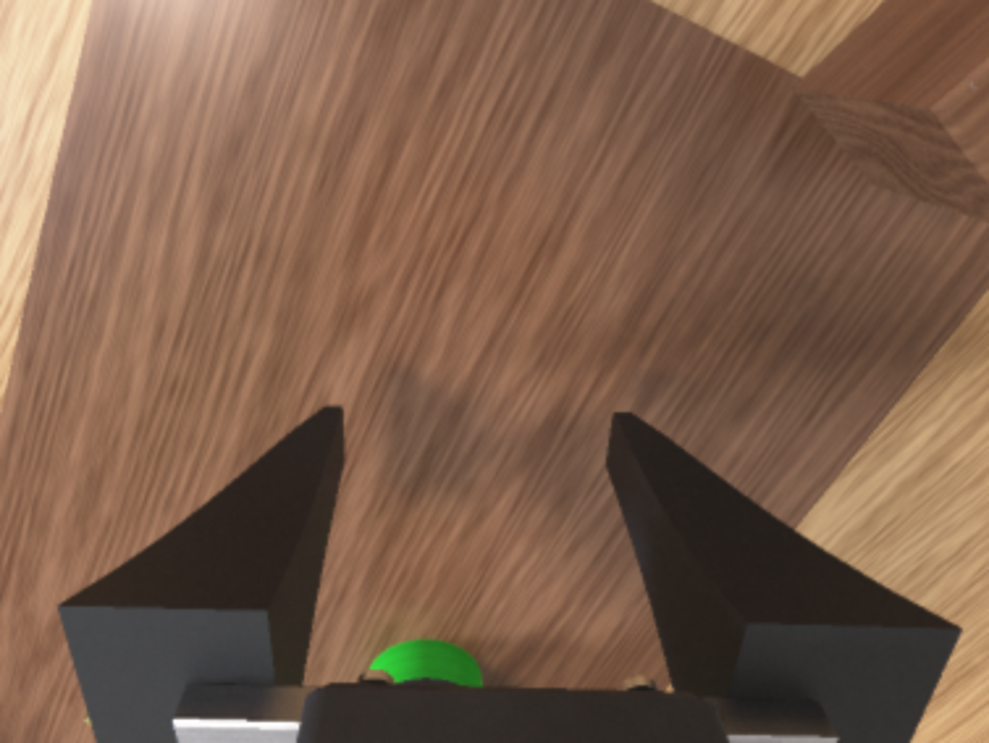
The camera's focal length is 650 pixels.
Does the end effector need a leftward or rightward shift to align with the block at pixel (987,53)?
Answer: right
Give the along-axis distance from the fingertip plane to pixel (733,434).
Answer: roughly 39 mm
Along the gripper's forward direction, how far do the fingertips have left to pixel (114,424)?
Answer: roughly 32 mm
